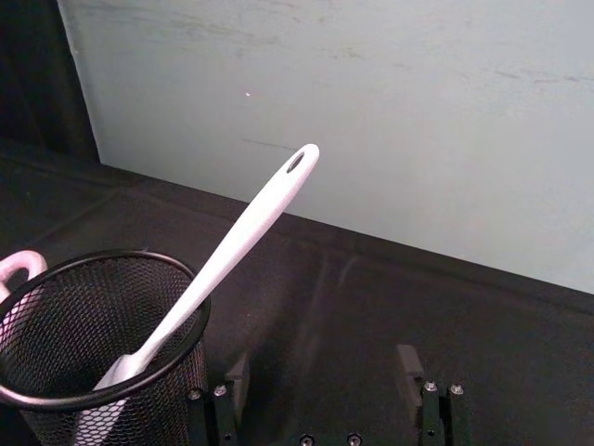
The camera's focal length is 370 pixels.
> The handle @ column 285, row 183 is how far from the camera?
5.5 inches
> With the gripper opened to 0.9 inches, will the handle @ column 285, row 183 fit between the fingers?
yes
